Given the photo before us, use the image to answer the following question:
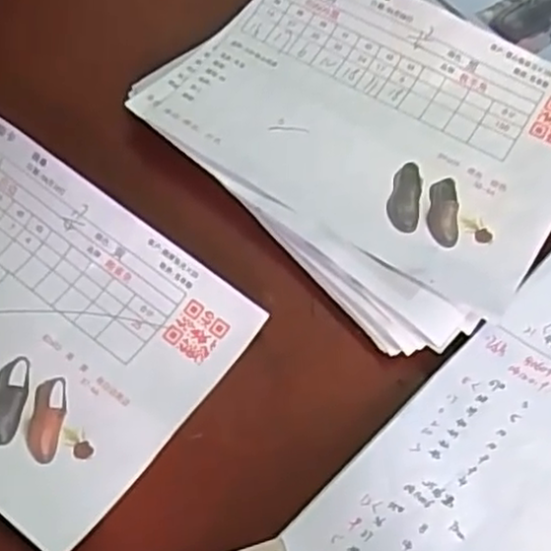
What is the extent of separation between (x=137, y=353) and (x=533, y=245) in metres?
0.204

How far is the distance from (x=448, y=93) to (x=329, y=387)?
178 mm

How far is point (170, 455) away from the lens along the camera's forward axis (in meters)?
0.325

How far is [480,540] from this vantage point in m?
0.313

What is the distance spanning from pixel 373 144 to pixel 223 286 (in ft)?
0.371

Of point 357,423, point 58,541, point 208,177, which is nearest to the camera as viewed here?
point 58,541

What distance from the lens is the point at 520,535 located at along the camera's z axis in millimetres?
315

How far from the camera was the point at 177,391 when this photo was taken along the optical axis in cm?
34.0

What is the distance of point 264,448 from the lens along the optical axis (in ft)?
1.063

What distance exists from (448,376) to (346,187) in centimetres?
10.9

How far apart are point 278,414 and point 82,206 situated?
145mm

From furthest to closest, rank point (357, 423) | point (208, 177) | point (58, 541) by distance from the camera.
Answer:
point (208, 177)
point (357, 423)
point (58, 541)

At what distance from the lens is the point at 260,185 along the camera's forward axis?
0.376 metres

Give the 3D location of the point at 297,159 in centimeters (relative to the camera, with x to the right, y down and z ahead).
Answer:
(1.1, -6.1, 38.4)

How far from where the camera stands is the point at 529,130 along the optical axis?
390 mm

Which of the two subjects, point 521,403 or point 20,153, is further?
point 20,153

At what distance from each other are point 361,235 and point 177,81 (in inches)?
5.33

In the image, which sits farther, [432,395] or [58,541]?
[432,395]

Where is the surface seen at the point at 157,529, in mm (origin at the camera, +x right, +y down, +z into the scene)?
(-52, 111, 311)

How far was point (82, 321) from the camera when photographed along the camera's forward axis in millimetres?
358

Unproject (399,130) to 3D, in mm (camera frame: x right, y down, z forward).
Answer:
(67, -77, 394)

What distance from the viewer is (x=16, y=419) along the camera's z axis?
33.4 centimetres

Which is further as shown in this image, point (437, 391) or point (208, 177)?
point (208, 177)
